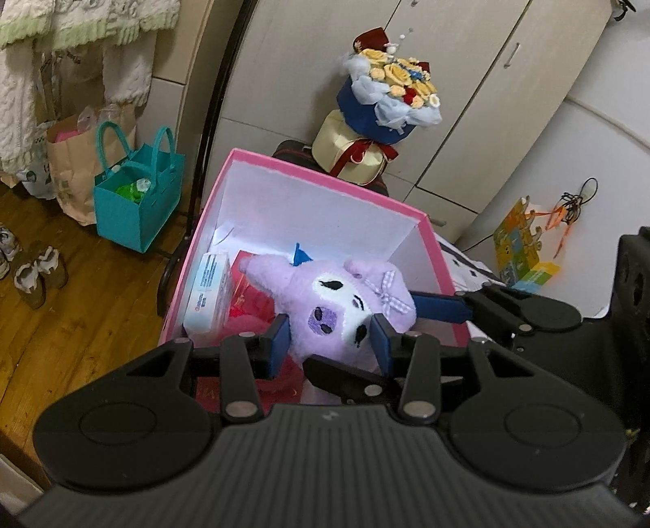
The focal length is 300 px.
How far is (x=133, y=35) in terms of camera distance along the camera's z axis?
0.538 metres

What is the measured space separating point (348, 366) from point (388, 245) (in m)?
0.218

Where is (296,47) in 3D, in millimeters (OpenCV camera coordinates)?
(-85, -557, 695)

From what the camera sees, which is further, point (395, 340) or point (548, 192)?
point (548, 192)

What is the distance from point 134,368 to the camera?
0.072m

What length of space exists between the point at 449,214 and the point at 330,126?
657 millimetres

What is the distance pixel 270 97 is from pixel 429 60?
48.3cm

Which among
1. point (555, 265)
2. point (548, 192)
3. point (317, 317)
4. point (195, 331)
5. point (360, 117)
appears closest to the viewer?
point (317, 317)

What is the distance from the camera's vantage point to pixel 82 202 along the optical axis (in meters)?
0.697

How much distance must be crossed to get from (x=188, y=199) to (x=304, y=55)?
0.704m

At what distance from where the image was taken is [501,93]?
0.778 meters

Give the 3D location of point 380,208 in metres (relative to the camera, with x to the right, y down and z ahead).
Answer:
(0.052, -0.041, 0.294)

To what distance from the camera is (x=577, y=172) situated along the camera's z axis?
28.21 inches

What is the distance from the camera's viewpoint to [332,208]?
292mm

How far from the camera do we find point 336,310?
0.151 meters

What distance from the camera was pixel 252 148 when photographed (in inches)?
35.96

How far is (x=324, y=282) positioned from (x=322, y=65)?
30.97 inches

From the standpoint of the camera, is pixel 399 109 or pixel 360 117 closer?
pixel 399 109

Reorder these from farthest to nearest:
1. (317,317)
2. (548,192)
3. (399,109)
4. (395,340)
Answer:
1. (548,192)
2. (399,109)
3. (317,317)
4. (395,340)

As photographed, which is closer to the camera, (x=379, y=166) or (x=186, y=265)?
(x=186, y=265)

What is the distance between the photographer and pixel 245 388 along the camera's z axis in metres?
0.068

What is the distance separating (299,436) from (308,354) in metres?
0.095

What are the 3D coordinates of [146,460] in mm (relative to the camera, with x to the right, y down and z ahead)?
(-34, 40, 39)
